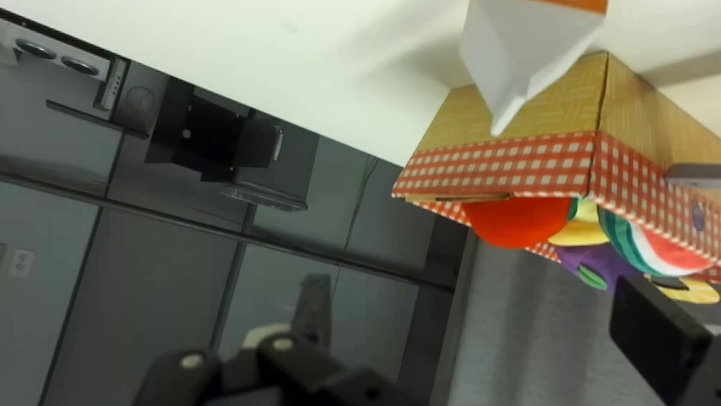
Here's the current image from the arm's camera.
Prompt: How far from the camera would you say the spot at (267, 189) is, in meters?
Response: 2.196 m

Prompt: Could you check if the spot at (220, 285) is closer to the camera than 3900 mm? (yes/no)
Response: yes

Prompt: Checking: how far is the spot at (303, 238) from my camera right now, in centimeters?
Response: 276.4 cm

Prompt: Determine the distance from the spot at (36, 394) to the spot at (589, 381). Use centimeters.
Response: 214.7 cm

